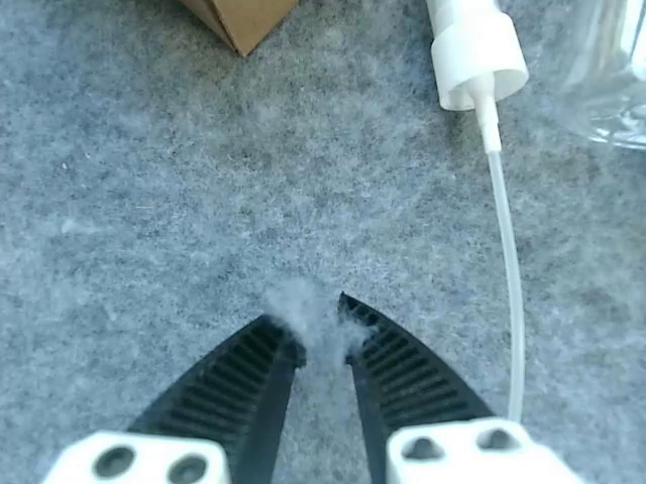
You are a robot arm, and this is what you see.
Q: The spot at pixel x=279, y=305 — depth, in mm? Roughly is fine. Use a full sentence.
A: Measured from the camera, the spot at pixel x=279, y=305 is 134 millimetres away.
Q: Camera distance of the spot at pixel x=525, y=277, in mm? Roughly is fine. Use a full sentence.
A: The spot at pixel x=525, y=277 lies at roughly 127 millimetres from the camera.
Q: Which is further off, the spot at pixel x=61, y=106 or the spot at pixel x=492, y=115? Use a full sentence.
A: Between the spot at pixel x=61, y=106 and the spot at pixel x=492, y=115, the object deeper in the scene is the spot at pixel x=61, y=106.
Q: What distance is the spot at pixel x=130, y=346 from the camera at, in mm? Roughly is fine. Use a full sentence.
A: The image puts the spot at pixel x=130, y=346 at a depth of 140 millimetres.
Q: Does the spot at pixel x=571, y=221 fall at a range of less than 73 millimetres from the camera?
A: no
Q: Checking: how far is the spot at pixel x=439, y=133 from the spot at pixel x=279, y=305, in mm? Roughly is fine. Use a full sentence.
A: A string stretched from the spot at pixel x=439, y=133 to the spot at pixel x=279, y=305 would measure 69 millimetres.
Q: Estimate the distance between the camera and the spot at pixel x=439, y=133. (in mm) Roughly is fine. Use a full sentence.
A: From where the picture was taken, the spot at pixel x=439, y=133 is about 133 millimetres away.
